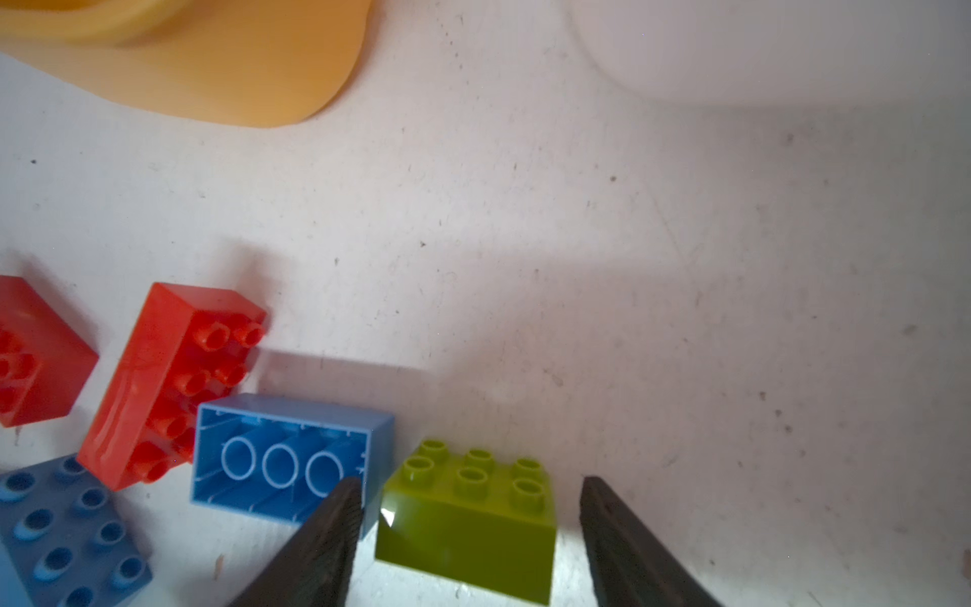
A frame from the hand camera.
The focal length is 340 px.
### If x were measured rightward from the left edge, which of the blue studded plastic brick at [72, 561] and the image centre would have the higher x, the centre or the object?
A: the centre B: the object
A: the centre

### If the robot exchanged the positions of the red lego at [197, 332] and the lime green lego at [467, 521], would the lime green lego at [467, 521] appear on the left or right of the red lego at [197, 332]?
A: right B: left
B: left

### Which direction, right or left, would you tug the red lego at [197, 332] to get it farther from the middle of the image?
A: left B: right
A: left

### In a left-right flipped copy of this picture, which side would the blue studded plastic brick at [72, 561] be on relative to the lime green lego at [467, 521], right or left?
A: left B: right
B: right

